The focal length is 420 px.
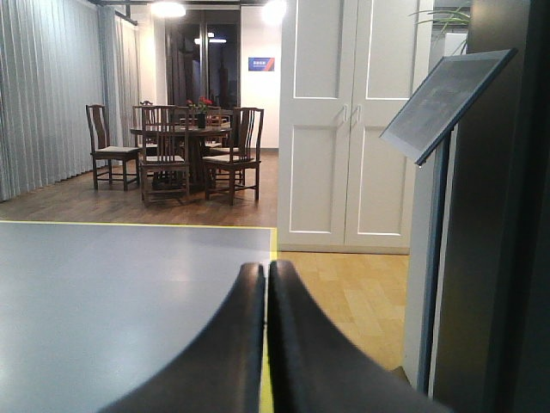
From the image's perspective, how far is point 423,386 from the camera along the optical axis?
896 mm

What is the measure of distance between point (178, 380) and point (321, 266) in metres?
2.700

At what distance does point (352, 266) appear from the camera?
268.3 centimetres

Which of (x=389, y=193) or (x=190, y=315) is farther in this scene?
(x=389, y=193)

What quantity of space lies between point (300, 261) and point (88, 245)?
59.54 inches

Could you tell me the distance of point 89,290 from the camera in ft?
7.869

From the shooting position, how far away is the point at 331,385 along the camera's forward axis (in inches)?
2.44

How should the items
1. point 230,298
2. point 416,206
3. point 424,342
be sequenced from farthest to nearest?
point 416,206 → point 424,342 → point 230,298

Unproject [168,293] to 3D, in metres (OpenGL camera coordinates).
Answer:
(-0.523, -0.570, -2.311)

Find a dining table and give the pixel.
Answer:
(180, 134)

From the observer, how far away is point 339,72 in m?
2.640

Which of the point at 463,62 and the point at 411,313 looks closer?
the point at 463,62

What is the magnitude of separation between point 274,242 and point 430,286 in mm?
2311

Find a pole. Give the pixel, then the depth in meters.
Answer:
[437, 232], 0.813 meters

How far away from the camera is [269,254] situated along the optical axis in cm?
288.8

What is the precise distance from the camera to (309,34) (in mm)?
2604

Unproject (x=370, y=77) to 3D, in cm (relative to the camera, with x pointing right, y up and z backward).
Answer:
(66.5, 70.0, -262.9)

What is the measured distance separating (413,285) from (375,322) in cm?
47.5

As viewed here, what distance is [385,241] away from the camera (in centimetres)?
286.0
